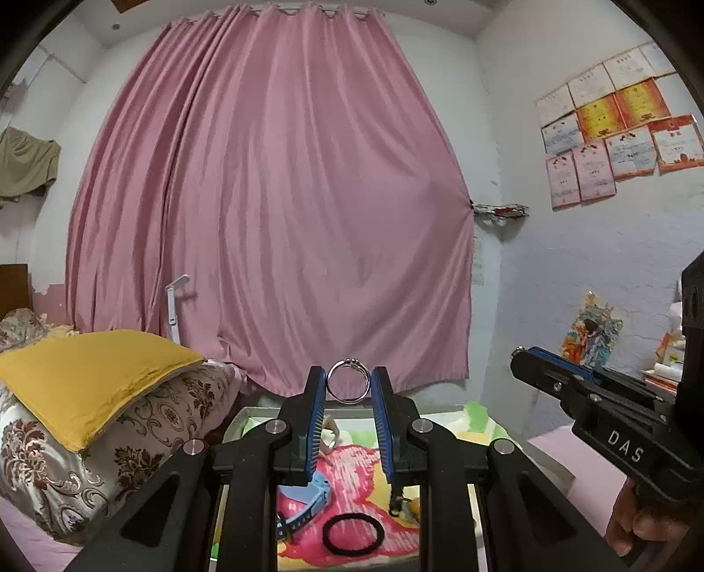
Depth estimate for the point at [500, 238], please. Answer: About 139 cm.
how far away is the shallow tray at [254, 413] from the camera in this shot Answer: I'd say 33 cm.
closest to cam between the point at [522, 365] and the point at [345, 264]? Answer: Should be the point at [522, 365].
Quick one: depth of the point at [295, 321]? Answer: About 128 cm from the camera.
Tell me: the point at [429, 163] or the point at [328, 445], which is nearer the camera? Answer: The nearer one is the point at [328, 445].
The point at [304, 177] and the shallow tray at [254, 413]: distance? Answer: Approximately 117 cm.
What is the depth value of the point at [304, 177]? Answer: Around 120 cm.
